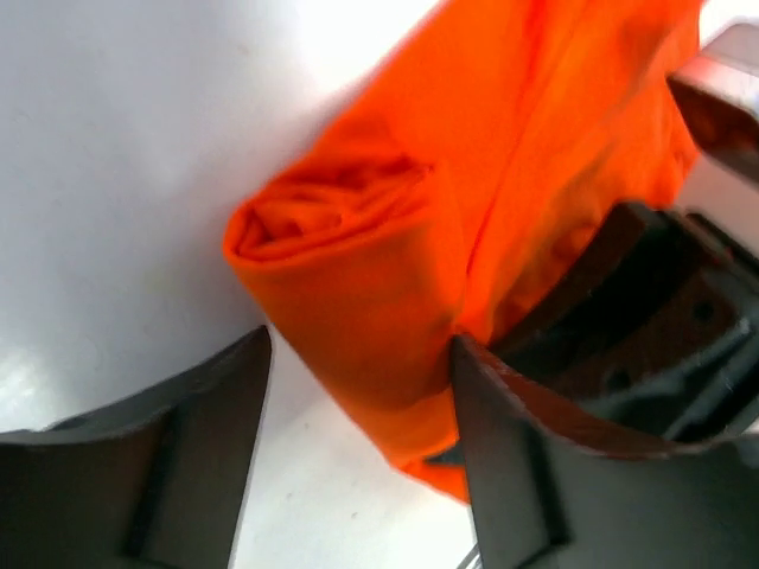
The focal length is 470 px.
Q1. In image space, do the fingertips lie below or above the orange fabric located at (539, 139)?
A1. below

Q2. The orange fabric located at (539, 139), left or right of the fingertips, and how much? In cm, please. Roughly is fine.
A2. right by 7

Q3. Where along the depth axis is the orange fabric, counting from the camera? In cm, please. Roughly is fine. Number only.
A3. 18

